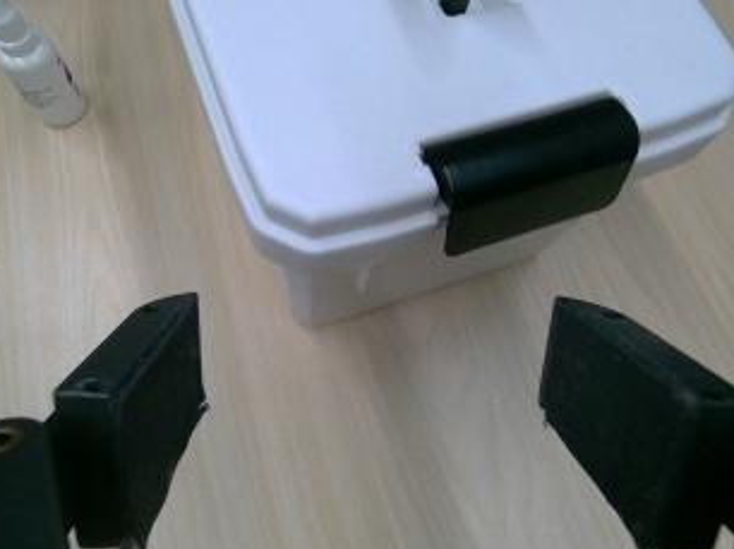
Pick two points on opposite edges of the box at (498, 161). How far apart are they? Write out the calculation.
Real span ≈ 15.8 cm
Endpoints: (226, 161), (680, 161)
Span in the image = 680 − 226 = 454 px
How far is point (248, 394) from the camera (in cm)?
27.7
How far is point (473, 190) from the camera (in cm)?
15.4
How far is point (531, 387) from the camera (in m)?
0.285
